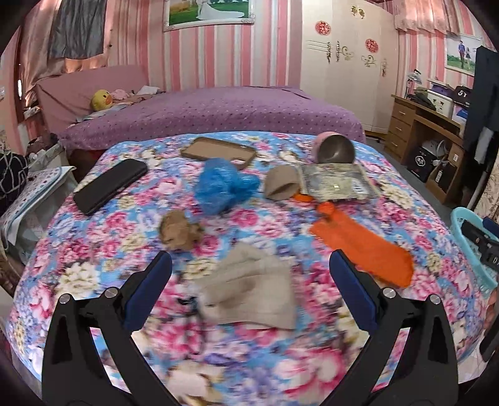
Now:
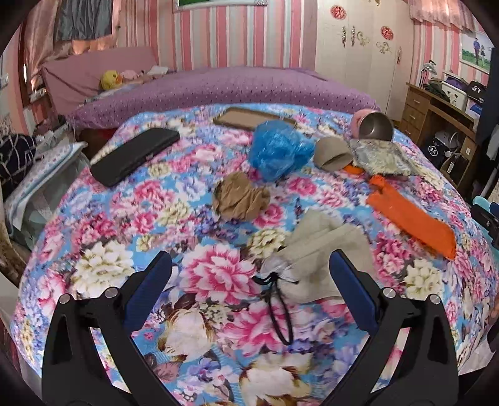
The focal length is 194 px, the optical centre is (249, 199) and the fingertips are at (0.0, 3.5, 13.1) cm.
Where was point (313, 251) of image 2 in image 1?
[227, 280]
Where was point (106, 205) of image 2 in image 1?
[83, 232]
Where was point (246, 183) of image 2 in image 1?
[180, 220]
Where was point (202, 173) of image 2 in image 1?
[160, 206]
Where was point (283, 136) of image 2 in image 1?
[219, 174]
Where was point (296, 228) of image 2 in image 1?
[224, 259]
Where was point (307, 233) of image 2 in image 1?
[228, 264]
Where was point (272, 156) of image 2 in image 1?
[209, 194]
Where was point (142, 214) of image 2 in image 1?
[109, 241]
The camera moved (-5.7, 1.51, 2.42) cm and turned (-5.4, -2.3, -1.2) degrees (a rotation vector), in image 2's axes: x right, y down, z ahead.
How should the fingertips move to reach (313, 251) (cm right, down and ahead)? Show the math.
Match in image 1: (227, 280)
Lens distortion: too large to triangulate
Depth by eye ≈ 12.4 cm
Right of the camera ≈ 4.4 cm
Down from the camera ≈ 3.6 cm
From the fingertips = (right, down, depth) - fingertips = (4.4, 3.6, 12.4) - (0.0, 3.5, 13.1) = (4.4, 0.1, -0.7) cm
Between the fingers? maybe
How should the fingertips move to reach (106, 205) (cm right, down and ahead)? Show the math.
Match in image 1: (83, 232)
Lens distortion: too large to triangulate
Depth by eye ≈ 18.2 cm
Right of the camera ≈ -16.8 cm
Down from the camera ≈ 0.8 cm
From the fingertips = (right, down, depth) - fingertips = (-16.8, 0.8, 18.2) - (0.0, 3.5, 13.1) = (-16.8, -2.7, 5.1) cm
Between the fingers? no
